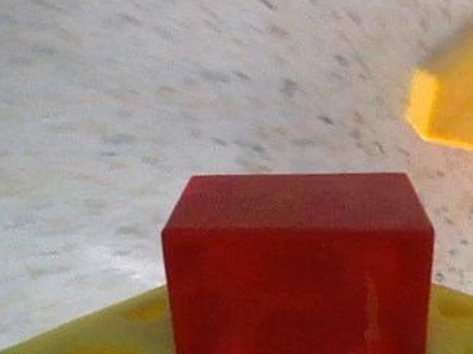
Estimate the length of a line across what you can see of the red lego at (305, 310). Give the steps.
Actual span ≈ 3.0 cm
Opposite edges: (171, 310), (426, 310)
Apparent span = 426 − 171 = 255 px
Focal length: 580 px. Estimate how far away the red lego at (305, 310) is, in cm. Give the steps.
Depth = focal length × actual span / apparent span = 580 × 3.0 / 255 = 6.8 cm
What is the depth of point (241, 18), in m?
0.15
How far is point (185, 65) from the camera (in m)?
0.15
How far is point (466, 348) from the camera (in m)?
0.07
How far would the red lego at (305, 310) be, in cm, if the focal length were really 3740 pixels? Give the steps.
Depth = focal length × actual span / apparent span = 3740 × 3.0 / 255 = 44.0 cm
